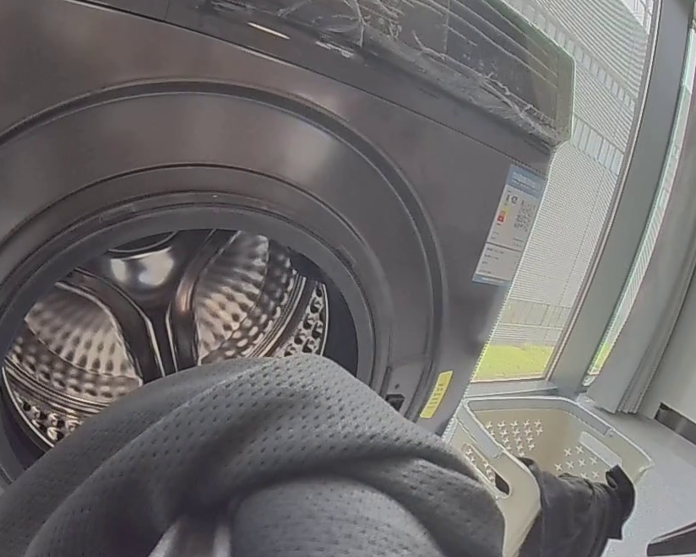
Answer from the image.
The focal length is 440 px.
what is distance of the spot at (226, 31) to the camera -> Estimated at 215 millimetres.
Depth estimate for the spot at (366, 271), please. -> I'd say 343 millimetres.
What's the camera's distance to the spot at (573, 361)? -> The spot at (573, 361) sits about 1926 millimetres away.
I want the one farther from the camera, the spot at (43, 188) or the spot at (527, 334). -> The spot at (527, 334), by depth.
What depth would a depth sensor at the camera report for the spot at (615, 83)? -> It's 1558 millimetres away.
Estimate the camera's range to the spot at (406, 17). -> 268 millimetres or so.
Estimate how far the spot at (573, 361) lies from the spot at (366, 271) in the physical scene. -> The distance is about 1913 millimetres.
